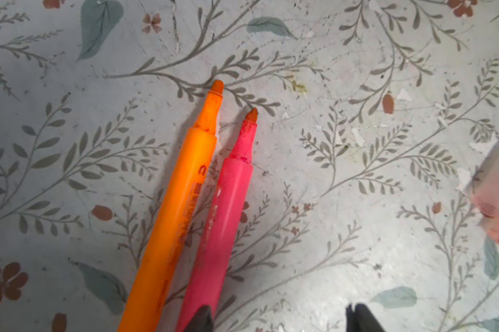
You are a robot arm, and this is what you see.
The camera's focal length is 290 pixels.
Question: If you push the uncapped orange pen located at 175,220 sideways from its left side, as seen from the camera, does it move away from the gripper or toward the gripper?
Answer: Toward the gripper.

Question: Without any mirroring error, which side of the gripper does the uncapped orange pen located at 175,220 show up on in the camera image, left or right?
Answer: Left.

